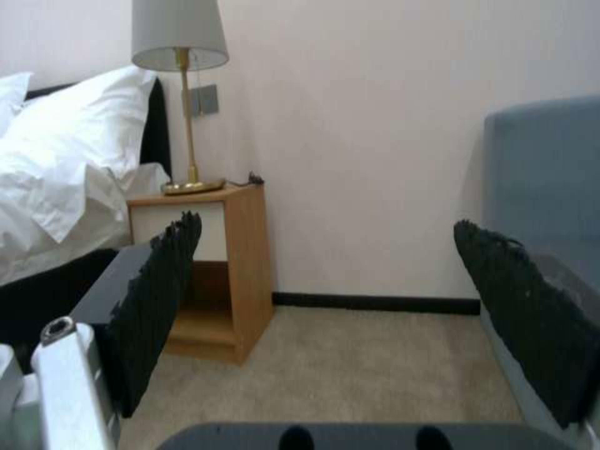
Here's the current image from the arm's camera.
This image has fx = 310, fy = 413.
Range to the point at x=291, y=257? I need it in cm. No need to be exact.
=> Close to 134 cm.
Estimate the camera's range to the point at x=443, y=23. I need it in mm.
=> Approximately 1070 mm.
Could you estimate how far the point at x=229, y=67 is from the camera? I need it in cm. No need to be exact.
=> Roughly 131 cm from the viewpoint.
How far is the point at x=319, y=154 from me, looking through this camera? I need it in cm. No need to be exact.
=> Looks like 125 cm.
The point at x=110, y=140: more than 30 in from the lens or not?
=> yes
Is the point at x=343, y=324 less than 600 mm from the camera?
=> no
